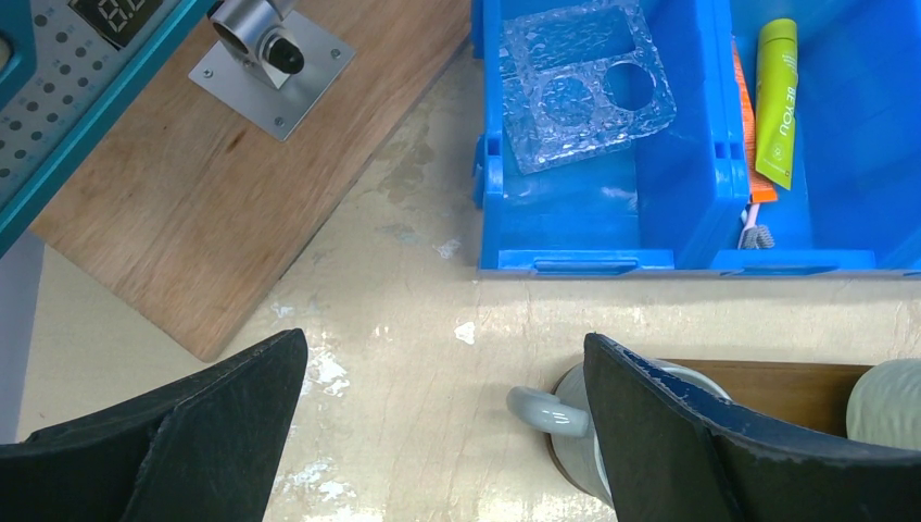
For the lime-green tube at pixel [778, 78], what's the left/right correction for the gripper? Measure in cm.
Right by 26.6 cm.
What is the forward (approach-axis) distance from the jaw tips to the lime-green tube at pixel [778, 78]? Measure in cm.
~29.0 cm.
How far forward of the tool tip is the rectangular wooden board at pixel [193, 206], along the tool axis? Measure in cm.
~19.9 cm.
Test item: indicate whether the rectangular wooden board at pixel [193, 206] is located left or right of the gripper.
Left.
